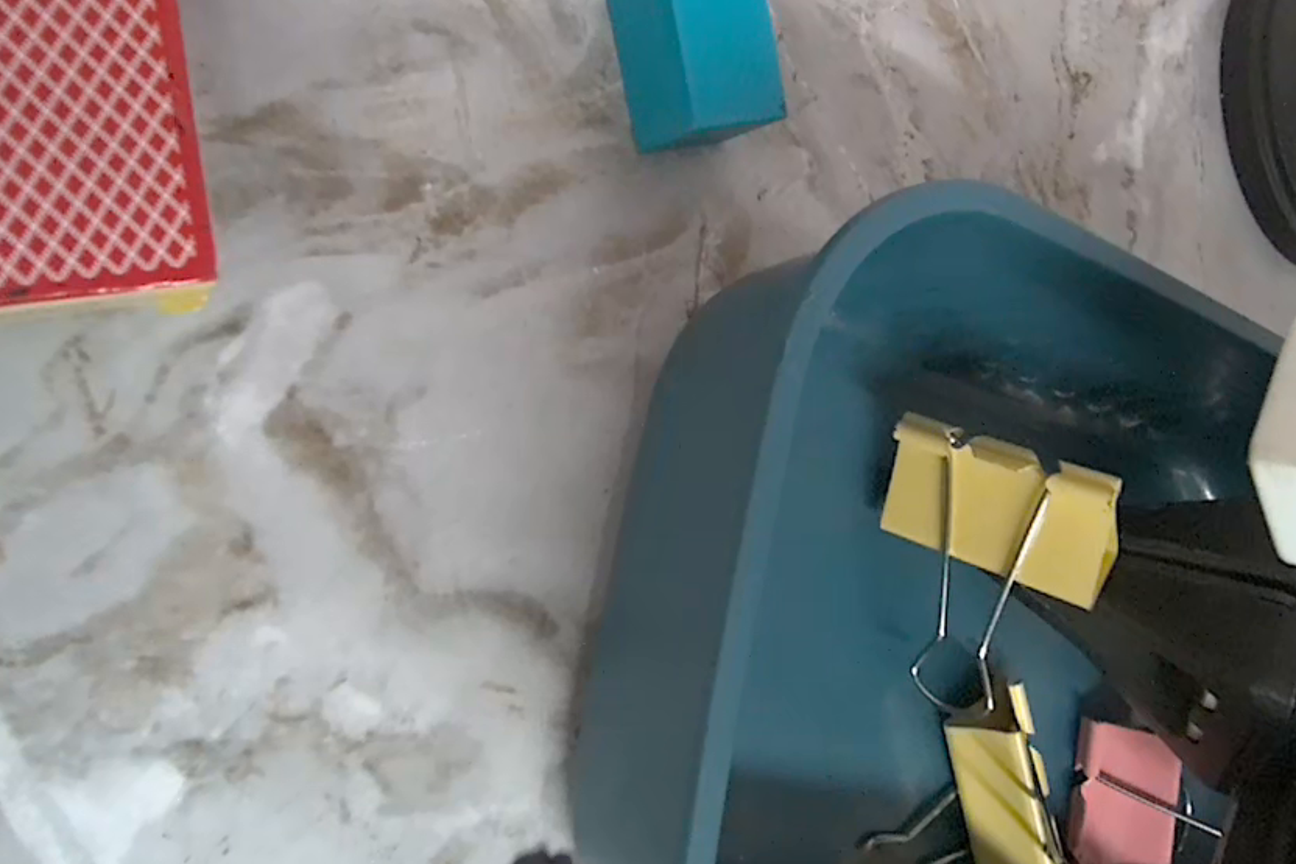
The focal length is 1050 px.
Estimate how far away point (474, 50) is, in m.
0.213
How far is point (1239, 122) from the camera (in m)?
0.357
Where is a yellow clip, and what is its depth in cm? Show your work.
Position in the image: (1069, 547)
Opposite edges: (1050, 597), (1099, 472)
Size in pixels = √((1099 - 1050)² + (597 - 472)²) = 134 px
Actual size ≈ 2.8 cm
Distance = focal length · actual size / size in pixels = 1050 · 2.8 / 134 = 21.9 cm
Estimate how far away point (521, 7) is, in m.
0.220
